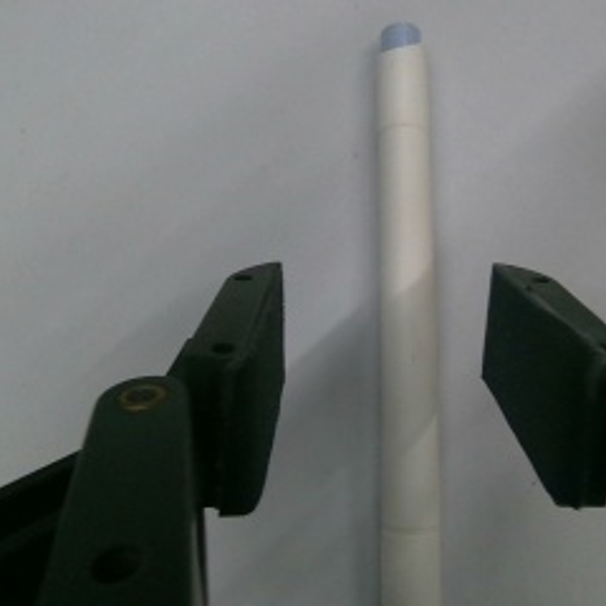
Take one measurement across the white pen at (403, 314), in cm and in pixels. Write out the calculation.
Real size: about 1.3 cm
Edge pixels: (383, 314), (439, 314)
Apparent size = 439 - 383 = 56 px
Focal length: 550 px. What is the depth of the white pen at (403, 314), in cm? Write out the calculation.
Distance = focal length * real size / apparent size = 550 * 1.3 / 56 = 12.8 cm
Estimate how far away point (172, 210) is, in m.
0.14
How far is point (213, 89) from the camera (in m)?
0.14
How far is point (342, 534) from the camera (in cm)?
12.4
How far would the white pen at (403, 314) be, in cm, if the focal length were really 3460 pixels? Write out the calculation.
Distance = focal length * real size / apparent size = 3460 * 1.3 / 56 = 80.3 cm
